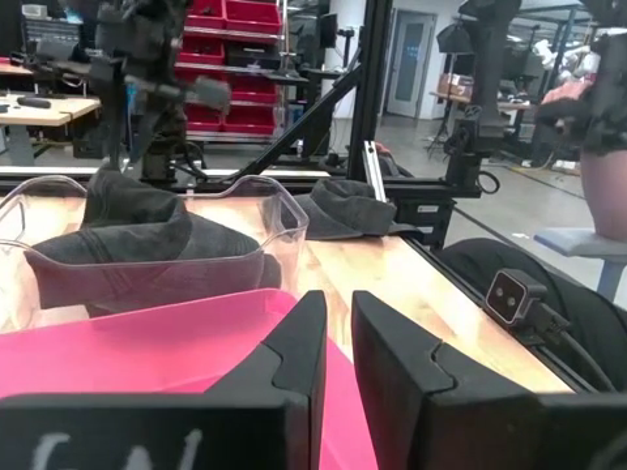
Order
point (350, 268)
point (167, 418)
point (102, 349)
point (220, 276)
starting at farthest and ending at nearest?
1. point (350, 268)
2. point (220, 276)
3. point (102, 349)
4. point (167, 418)

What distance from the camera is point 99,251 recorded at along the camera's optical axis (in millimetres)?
346

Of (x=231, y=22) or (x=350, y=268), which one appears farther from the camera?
(x=231, y=22)

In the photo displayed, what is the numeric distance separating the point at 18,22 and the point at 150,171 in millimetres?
3954

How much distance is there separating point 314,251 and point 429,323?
19.5 cm

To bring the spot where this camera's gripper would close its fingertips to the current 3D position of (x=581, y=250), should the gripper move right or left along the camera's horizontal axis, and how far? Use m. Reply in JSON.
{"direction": "right", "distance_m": 0.391}

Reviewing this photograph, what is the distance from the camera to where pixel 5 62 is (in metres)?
3.487

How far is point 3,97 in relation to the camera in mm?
2030

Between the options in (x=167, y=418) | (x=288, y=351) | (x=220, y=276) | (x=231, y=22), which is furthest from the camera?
(x=231, y=22)

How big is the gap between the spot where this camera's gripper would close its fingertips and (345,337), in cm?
30.5

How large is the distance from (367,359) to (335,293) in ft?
1.285

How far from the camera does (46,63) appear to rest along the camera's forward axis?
406mm

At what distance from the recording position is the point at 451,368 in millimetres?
67

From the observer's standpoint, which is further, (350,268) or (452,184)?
(452,184)

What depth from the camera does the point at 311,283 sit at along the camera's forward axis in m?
0.492

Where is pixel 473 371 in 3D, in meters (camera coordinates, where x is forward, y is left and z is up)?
(0.066, -0.025, -0.021)

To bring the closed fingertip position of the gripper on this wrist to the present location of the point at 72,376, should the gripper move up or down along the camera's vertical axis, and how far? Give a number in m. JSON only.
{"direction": "down", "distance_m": 0.073}

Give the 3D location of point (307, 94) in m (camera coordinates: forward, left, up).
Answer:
(3.608, 0.053, 1.194)

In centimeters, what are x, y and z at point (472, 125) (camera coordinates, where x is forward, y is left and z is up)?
(71.8, -26.6, 18.3)

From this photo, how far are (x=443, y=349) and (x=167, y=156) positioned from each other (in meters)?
0.706

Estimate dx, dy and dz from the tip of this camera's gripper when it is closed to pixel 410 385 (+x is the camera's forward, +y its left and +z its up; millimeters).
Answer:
(-44, -8, -3)

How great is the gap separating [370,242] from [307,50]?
3.525m

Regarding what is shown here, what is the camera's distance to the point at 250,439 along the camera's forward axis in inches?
1.34

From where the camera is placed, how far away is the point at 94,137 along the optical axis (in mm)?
2073

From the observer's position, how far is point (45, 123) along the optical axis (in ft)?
5.526

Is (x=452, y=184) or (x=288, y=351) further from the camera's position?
(x=452, y=184)

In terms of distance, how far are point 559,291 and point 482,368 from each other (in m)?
0.478
